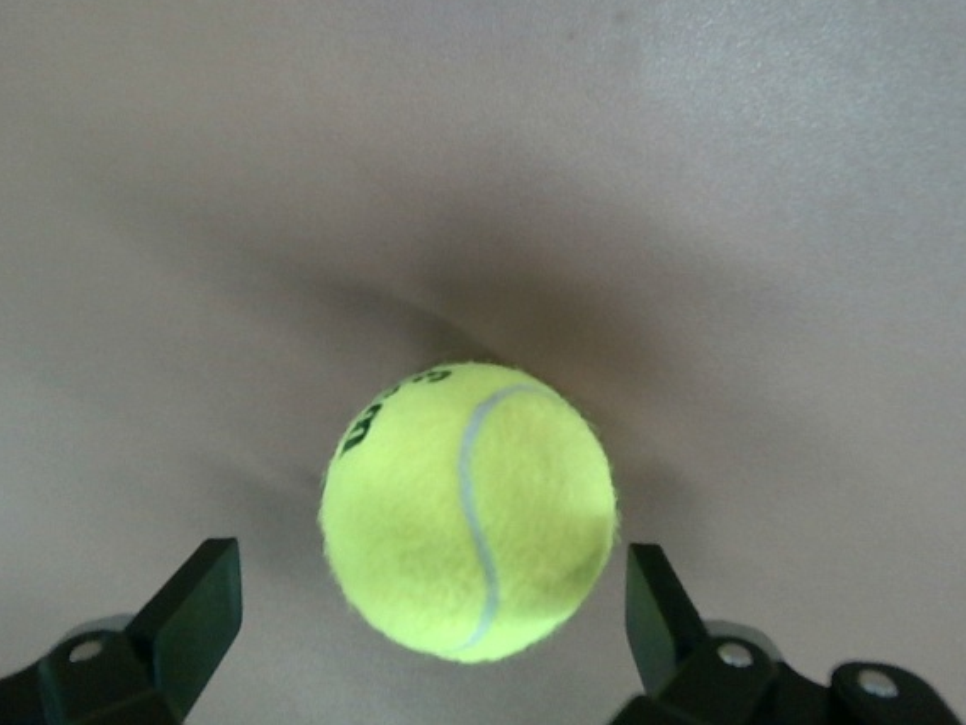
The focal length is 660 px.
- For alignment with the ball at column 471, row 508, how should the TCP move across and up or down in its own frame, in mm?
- right by 8 millimetres, up by 27 millimetres
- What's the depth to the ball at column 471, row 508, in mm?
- approx. 129 millimetres
